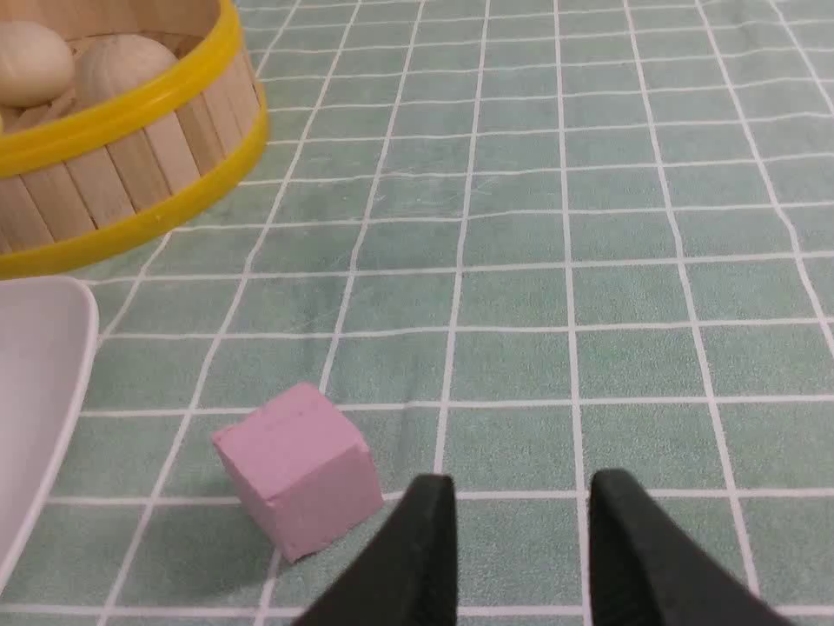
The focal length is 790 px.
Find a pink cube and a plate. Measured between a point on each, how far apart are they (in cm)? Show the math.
Pink cube: at (294, 453), depth ≈ 20.5 cm
Plate: at (5, 333), depth ≈ 29.5 cm
Offset in the image plane ≈ 13.1 cm
Depth offset = 29.5 - 20.5 = 9.0 cm
Distance = √(offset in the image plane² + depth offset²) = √(13.1² + 9.0²) = 15.9 cm
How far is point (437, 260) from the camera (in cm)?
31.8
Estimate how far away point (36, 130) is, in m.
0.290
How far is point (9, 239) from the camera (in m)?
0.310
